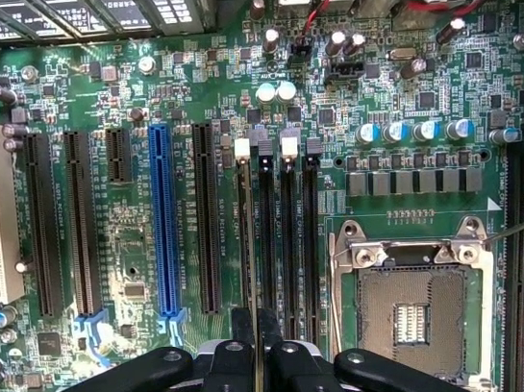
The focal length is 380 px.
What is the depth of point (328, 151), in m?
0.176
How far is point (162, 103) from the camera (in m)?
0.180
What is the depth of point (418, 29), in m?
0.168
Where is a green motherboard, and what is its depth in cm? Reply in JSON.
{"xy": [263, 208], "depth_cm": 17.8}
